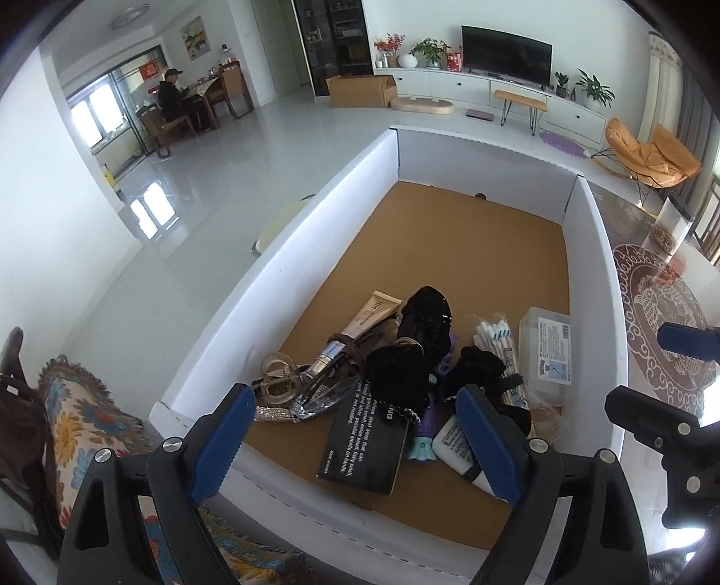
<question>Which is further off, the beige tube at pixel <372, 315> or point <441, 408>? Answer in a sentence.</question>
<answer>Given the beige tube at pixel <372, 315> and point <441, 408>, the farther one from the lens is the beige tube at pixel <372, 315>.</answer>
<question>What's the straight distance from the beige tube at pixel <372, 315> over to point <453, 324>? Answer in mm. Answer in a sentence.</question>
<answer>Going straight from the beige tube at pixel <372, 315> to point <453, 324> covers 89 millimetres.</answer>
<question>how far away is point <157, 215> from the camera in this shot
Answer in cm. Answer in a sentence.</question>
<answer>The camera sees point <157, 215> at a depth of 177.0 centimetres.</answer>
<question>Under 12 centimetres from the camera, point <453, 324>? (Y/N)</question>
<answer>N</answer>
